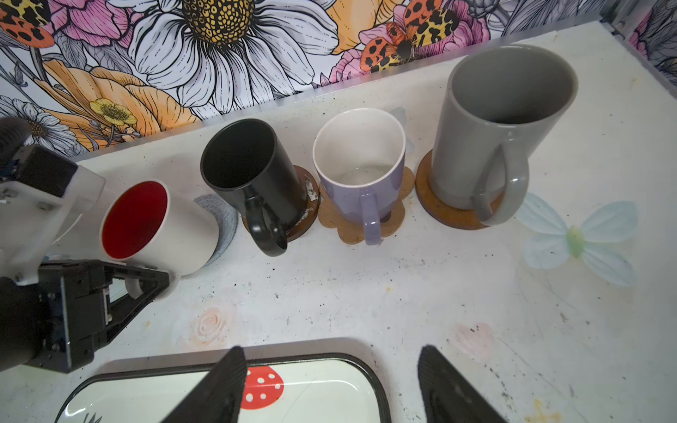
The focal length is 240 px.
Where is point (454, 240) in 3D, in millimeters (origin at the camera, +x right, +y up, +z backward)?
(134, -18, -259)

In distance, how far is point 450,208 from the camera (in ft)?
0.864

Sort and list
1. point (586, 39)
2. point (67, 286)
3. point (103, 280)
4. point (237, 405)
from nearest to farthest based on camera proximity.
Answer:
1. point (237, 405)
2. point (67, 286)
3. point (103, 280)
4. point (586, 39)

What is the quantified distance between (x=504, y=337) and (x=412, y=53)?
0.412 metres

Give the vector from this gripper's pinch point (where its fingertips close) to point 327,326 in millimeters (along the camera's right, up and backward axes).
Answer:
(-3, -52, -157)

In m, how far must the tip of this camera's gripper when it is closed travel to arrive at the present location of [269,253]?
0.156

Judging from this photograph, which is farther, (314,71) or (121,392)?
(314,71)

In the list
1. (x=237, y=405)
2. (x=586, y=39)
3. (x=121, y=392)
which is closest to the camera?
(x=237, y=405)

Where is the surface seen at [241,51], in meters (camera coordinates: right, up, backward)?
(-0.142, 0.253, -0.372)

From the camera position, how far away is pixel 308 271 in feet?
0.920

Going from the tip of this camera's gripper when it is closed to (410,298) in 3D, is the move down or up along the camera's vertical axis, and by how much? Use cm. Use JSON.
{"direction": "down", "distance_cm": 2.2}

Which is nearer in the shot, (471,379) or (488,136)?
(488,136)

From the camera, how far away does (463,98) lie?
207 millimetres

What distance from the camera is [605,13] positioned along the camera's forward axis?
0.366 meters

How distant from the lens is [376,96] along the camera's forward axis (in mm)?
369

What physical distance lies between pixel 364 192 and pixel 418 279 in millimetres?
112

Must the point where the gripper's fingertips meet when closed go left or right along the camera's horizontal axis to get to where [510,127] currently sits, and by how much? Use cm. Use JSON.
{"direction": "right", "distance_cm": 12.0}

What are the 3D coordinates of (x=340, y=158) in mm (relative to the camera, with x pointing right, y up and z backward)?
(10, 70, -271)

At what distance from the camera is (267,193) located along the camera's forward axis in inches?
9.07

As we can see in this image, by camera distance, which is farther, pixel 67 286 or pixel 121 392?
pixel 121 392

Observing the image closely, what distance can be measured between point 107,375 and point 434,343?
0.354 metres

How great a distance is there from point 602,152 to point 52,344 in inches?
20.81

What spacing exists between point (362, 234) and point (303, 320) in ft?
0.364

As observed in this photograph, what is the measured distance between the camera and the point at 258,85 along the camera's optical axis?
422 mm

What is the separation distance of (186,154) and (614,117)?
1.959 ft

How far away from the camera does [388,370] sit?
225 mm

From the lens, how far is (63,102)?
1.365 ft
